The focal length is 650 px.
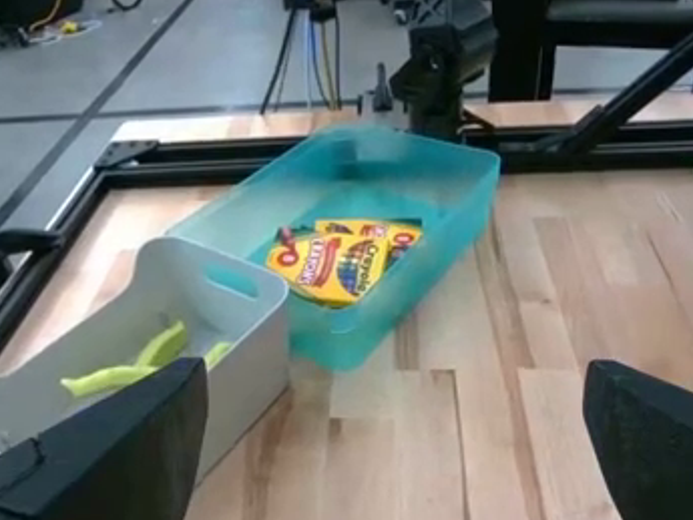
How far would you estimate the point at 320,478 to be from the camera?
1.338 ft

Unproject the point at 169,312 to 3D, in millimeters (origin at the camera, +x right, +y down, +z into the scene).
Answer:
(-137, 41, 502)

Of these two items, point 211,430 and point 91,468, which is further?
point 211,430

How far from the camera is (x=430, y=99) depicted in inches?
25.12

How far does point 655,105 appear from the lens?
820mm

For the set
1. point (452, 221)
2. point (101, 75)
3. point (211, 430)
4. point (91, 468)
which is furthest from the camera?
point (101, 75)

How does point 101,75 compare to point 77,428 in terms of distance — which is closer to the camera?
point 77,428

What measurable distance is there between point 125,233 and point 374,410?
341 mm

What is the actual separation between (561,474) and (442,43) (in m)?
0.395

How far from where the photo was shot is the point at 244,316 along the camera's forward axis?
0.492 meters

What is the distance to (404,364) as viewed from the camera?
1.593 feet

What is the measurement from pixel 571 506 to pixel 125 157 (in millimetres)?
594

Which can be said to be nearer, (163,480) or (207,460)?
(163,480)

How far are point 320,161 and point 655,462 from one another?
0.603 metres

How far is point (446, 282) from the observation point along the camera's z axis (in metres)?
0.560

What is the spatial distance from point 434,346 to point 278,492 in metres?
0.166

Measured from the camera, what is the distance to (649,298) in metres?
0.526

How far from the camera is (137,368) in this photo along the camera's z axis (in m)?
0.479

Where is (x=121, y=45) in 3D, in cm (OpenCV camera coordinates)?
(-130.2, -124.2, 374.6)

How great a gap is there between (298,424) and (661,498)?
1.237 ft

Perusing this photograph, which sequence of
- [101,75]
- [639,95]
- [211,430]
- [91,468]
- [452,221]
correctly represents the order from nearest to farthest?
[91,468], [211,430], [452,221], [639,95], [101,75]

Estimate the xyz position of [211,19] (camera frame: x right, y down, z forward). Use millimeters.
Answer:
(-833, -1487, 4018)

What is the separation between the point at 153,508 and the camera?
8.4 cm
